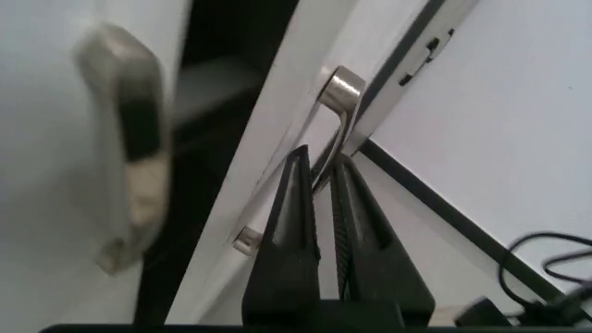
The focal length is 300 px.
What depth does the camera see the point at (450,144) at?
0.801m
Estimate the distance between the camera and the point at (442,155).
0.815m
